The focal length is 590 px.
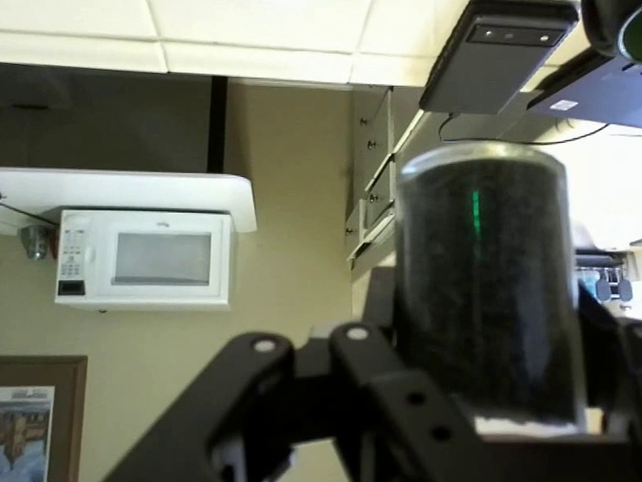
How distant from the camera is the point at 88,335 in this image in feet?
6.964

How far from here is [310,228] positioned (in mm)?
2269

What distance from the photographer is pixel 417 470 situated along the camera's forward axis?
0.262ft

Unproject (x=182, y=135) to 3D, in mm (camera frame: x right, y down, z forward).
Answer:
(-484, -373, 2127)

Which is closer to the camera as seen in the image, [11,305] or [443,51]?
[443,51]

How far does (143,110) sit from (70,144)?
26.9 centimetres

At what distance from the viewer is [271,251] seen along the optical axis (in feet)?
7.336

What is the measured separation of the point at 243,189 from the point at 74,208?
53.7cm

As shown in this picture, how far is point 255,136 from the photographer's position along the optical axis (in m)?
2.276

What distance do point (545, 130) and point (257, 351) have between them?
598 millimetres

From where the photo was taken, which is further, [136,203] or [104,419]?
[104,419]

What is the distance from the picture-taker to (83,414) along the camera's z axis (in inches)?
81.97

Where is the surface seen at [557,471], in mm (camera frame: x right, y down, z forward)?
(35, 34, 87)

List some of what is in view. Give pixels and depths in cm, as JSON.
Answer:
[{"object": "small dark bottle", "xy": [488, 274], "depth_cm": 12.9}]

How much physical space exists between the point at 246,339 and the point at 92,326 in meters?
2.172

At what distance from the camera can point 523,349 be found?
0.405 ft

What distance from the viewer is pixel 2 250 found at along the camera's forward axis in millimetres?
2121
